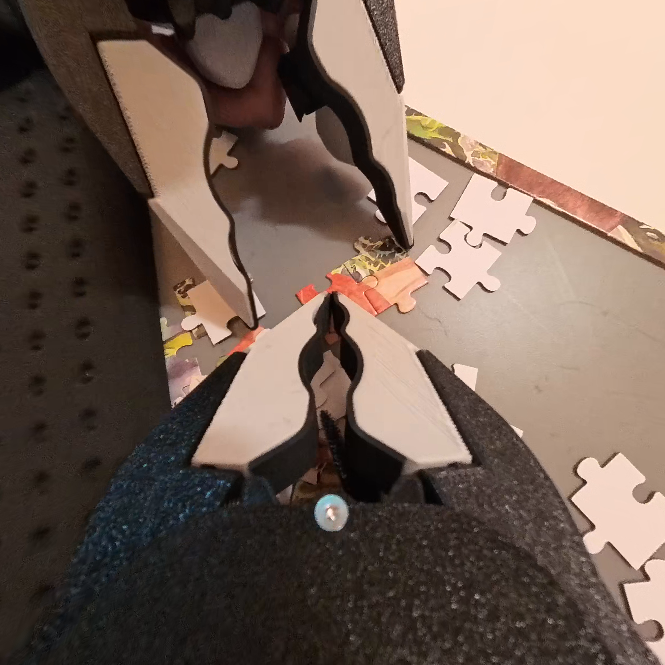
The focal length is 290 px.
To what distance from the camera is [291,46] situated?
11.6 cm

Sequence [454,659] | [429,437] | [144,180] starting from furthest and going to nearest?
[144,180] → [429,437] → [454,659]

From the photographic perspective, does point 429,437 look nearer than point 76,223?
Yes

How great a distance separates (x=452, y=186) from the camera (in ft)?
0.535

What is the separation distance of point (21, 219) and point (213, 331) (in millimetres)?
118

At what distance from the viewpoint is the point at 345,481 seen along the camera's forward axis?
0.138 metres

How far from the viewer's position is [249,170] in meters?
0.174

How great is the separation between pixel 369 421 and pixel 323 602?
0.118 feet

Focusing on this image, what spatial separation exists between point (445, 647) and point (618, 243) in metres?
0.194

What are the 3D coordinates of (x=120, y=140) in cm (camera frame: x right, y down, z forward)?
(-6.6, -6.0, 9.1)

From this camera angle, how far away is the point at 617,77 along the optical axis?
0.165 metres

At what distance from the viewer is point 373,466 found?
7.2 centimetres

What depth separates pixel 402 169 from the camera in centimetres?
12.7

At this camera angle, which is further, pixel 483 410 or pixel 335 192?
pixel 335 192

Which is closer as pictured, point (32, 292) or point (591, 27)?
point (32, 292)

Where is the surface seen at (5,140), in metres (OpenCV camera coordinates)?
(-0.185, -0.109, 0.166)

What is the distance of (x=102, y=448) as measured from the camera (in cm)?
13.1

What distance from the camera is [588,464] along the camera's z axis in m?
0.131

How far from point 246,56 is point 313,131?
0.064 metres

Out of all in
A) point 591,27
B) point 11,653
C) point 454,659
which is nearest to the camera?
point 454,659

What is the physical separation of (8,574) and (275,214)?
0.200 m

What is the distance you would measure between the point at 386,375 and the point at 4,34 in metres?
0.303

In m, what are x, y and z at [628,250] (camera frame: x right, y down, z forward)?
(0.153, -0.043, 0.148)
